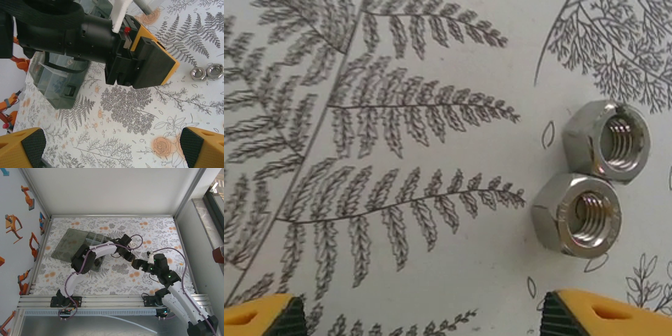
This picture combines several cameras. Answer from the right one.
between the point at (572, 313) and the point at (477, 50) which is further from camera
the point at (477, 50)

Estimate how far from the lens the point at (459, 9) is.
about 108 millimeters

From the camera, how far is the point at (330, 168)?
about 98 millimeters

